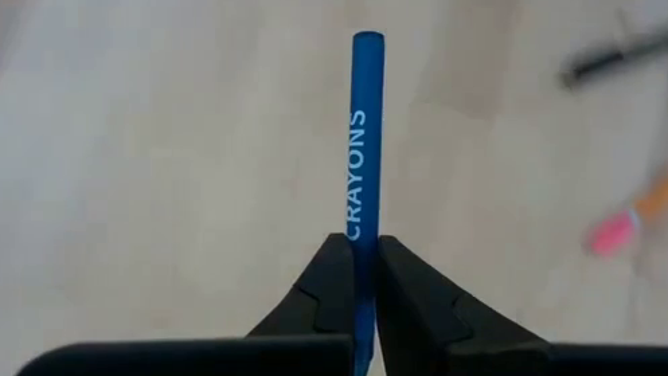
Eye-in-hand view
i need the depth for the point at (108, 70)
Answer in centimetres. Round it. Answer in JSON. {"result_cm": 25}
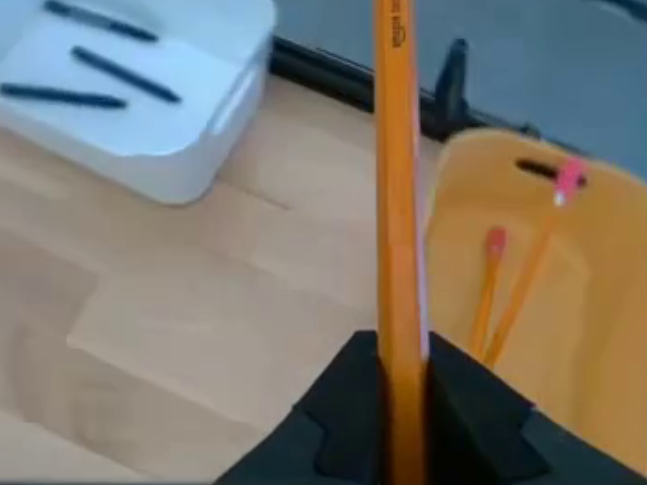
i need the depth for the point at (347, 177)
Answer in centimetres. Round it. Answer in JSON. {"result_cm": 42}
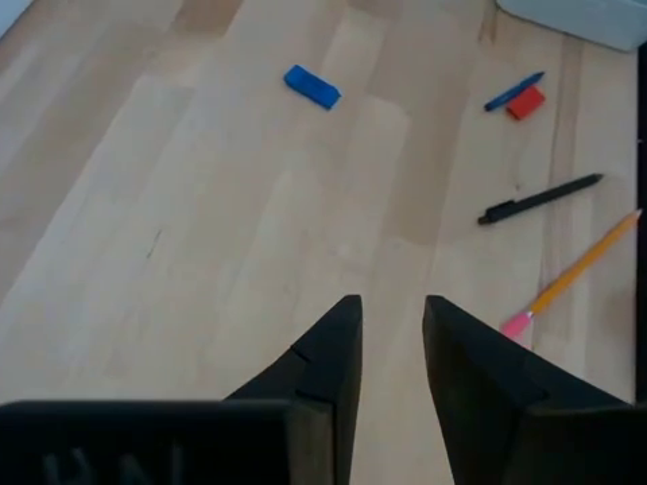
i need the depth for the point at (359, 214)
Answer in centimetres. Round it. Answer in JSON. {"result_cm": 36}
